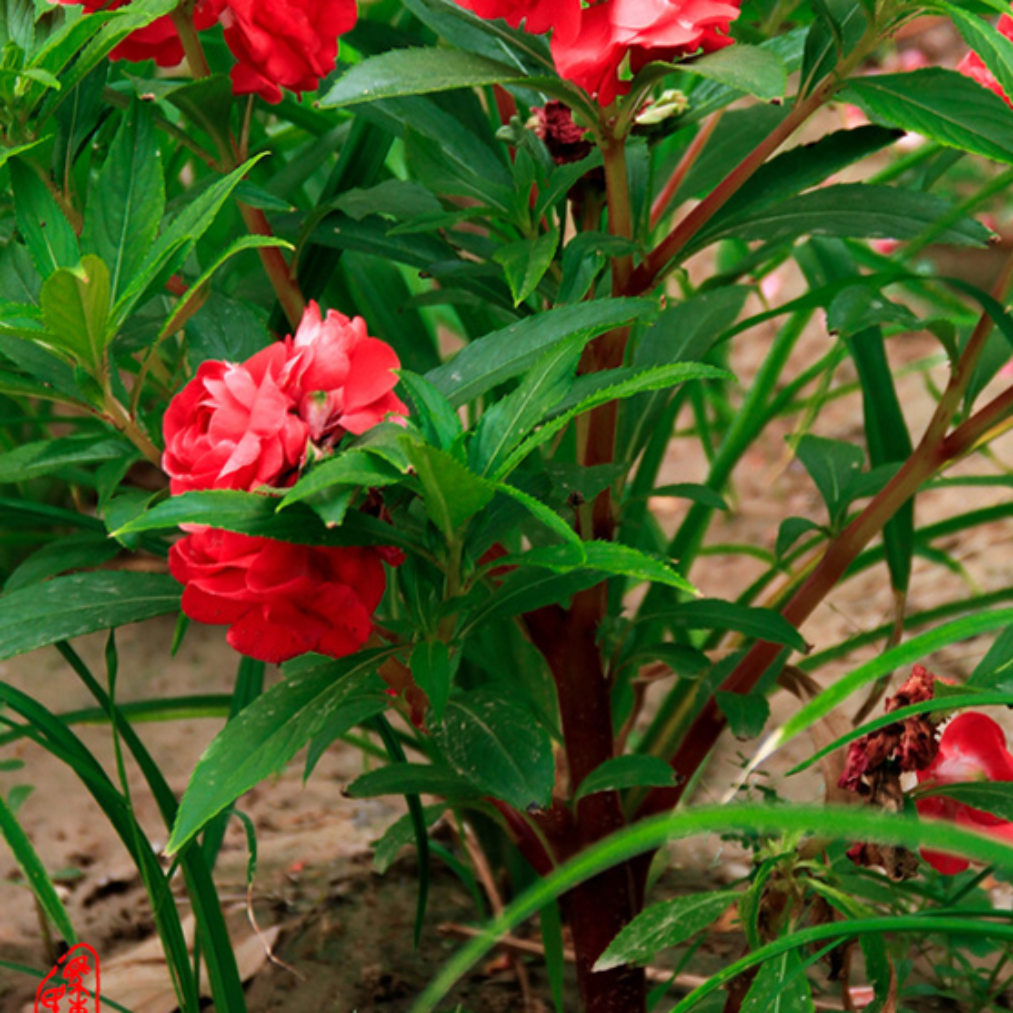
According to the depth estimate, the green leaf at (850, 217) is 0.54 m from the camera.
